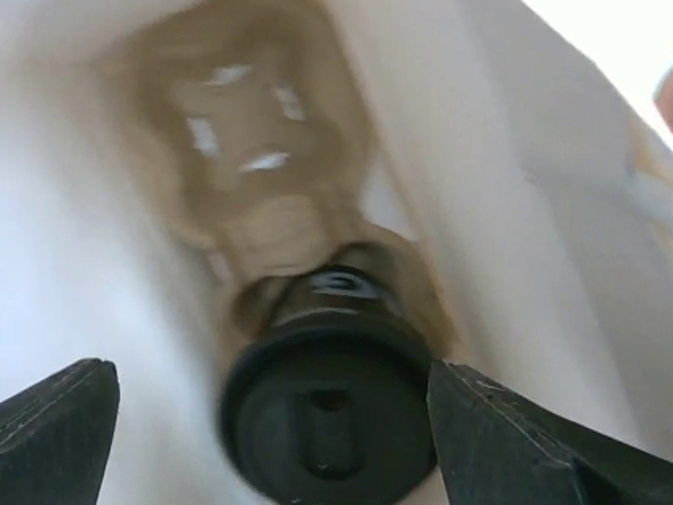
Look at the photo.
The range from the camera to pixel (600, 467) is 83 mm.
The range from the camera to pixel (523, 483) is 97 mm.
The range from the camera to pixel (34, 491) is 95 mm.
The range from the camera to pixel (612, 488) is 76 mm.
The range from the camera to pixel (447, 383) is 138 mm.
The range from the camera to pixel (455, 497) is 130 mm.
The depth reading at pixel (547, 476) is 89 mm.
